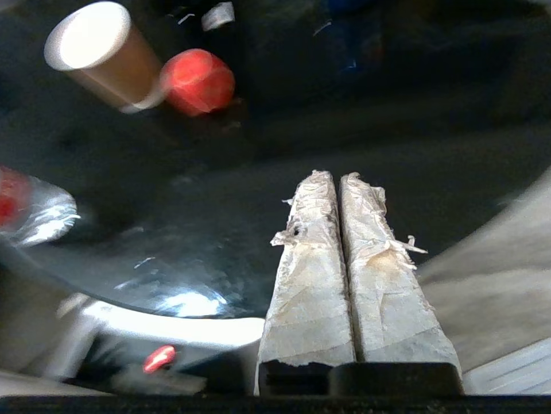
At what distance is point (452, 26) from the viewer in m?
0.39

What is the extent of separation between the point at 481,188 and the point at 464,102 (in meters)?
0.10

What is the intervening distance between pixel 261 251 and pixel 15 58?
53.8cm

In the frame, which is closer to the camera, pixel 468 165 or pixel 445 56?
pixel 468 165

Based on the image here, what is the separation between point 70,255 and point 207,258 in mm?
171

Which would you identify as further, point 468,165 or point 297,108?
point 297,108

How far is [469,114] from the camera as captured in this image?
1.149ft

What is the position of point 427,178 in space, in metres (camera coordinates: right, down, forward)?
(0.145, -0.027, 0.341)

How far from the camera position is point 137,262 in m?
0.41

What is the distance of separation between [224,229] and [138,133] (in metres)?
0.19

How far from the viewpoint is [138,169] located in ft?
1.48

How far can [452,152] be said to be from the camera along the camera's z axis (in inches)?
13.49

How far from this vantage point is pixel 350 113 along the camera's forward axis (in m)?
0.39

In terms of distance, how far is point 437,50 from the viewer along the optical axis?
384 millimetres

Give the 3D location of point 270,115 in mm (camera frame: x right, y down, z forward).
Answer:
(-6, -104, 422)

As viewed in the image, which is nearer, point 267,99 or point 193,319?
point 193,319

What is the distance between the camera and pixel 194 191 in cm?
41.7

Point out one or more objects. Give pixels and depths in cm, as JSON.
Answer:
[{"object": "red cap", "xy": [4, 203], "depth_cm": 38.1}]
